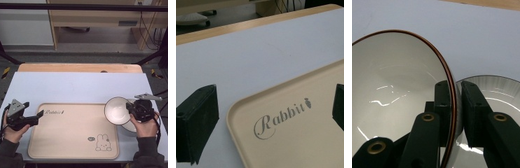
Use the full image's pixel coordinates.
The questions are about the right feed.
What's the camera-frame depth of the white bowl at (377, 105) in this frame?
The depth is 17.0 centimeters.
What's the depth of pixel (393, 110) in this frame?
The depth is 17.0 centimeters.
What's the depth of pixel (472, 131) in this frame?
The depth is 7.5 centimeters.
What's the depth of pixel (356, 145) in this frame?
The depth is 15.0 centimeters.
